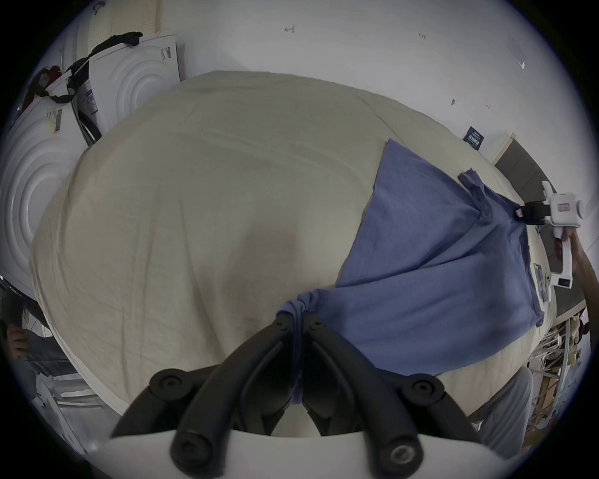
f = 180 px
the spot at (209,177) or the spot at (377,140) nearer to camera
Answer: The spot at (209,177)
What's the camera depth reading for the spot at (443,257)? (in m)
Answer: About 0.161m
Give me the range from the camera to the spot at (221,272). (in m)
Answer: About 0.127m
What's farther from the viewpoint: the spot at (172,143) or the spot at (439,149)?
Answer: The spot at (439,149)
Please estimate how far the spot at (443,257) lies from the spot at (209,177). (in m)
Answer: About 0.281m
